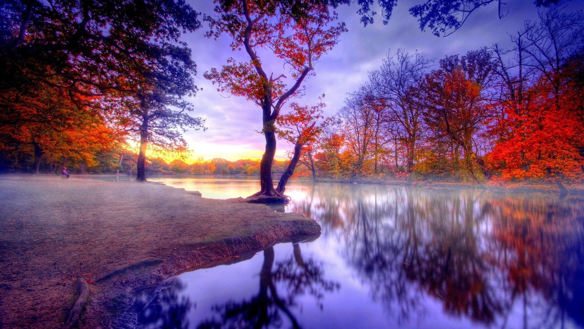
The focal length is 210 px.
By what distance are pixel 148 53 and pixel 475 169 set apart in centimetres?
1693

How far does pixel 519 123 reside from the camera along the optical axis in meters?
10.2

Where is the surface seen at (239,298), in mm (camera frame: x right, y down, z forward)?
(-579, 1473, 2316)

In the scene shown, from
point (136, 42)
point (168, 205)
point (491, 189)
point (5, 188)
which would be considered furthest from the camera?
point (491, 189)

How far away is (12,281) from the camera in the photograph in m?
1.98

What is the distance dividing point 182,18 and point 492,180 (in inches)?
640

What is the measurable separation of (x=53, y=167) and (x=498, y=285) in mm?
43987

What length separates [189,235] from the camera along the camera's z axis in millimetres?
3566

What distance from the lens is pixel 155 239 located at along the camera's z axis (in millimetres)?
3361

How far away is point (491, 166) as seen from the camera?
12.2m

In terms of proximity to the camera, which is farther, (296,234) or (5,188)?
(5,188)

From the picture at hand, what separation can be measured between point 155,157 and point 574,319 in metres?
18.6

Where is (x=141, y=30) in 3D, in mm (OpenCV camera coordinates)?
(-3139, -2803, 4406)

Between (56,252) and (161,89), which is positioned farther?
(161,89)

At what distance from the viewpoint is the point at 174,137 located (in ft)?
50.1

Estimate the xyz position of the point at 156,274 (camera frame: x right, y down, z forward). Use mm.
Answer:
(-1621, 1305, 2520)

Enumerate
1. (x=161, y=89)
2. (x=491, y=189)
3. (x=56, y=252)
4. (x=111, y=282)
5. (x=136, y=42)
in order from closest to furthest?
(x=111, y=282) < (x=56, y=252) < (x=136, y=42) < (x=161, y=89) < (x=491, y=189)

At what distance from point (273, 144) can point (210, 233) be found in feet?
18.6

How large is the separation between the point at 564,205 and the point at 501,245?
7156mm

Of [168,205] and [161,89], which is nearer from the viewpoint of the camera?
[161,89]

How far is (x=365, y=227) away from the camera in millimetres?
5707

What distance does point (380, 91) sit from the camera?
683 inches

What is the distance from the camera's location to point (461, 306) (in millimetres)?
2195
